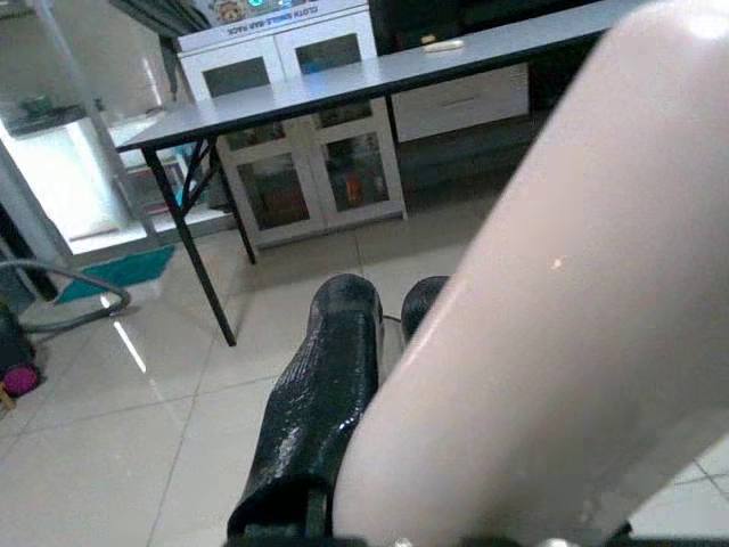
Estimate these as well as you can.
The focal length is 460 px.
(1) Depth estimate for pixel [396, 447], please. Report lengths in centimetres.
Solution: 6.5cm, roughly.
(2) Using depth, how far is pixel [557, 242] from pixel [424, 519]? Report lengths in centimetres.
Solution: Looks like 4.2cm.
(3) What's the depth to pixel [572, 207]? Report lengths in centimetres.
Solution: I'd estimate 4.9cm.
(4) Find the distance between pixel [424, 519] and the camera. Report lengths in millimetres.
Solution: About 63mm.
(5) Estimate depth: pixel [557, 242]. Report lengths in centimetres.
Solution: Close to 5.0cm.
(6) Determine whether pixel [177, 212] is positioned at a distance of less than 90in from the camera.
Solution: yes
